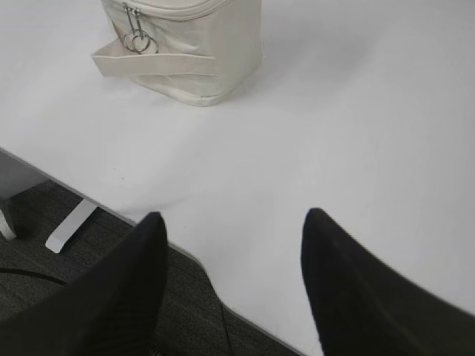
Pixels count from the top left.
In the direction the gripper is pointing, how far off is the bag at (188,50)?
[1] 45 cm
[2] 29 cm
2
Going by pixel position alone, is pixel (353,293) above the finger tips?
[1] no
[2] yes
1
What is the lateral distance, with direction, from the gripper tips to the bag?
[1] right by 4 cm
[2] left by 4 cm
2
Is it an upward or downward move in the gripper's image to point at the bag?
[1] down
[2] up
2
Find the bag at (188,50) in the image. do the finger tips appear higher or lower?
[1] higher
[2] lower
2
